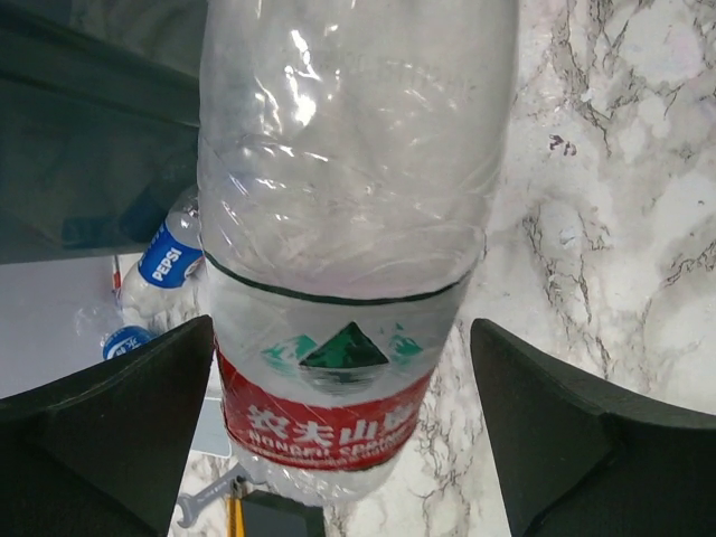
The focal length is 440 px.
### Suppose the bottle at (152, 282) and the red label at (356, 436) trade spots. Would the bottle at (152, 282) then be the one farther right in the image?
yes

### When painting this scene from back to front, would the bottle at (152, 282) be painted before the red label at (356, 436)?
yes

### Does `assert z(the red label at (356, 436)) <= z(the bottle at (152, 282))` pass, with z the distance along the camera's optical axis?
yes

### If a waterline drawn on the image rose steadily from its bottom edge, which of the red label at (356, 436) or the bottle at (152, 282) would it reach last?
the bottle

### If the arm must grab whichever item is horizontally nearer the left edge of the image, which does it take, the bottle at (152, 282) or the red label at (356, 436)?
the bottle

